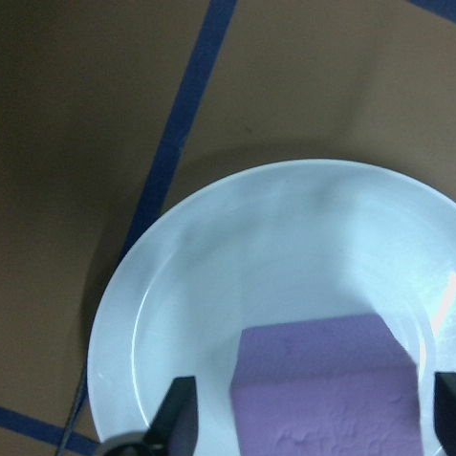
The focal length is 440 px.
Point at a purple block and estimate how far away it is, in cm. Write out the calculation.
Location: (326, 389)
Edge pixels: (232, 397), (417, 384)
Size in the image = sqrt((417 - 232)**2 + (397 - 384)**2) = 185 px
Actual size ~ 6.4 cm
Depth = focal length * actual size / size in the image = 440 * 6.4 / 185 = 15.2 cm
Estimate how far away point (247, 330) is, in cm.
20.8
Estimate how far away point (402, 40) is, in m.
0.192
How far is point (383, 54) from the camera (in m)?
0.193
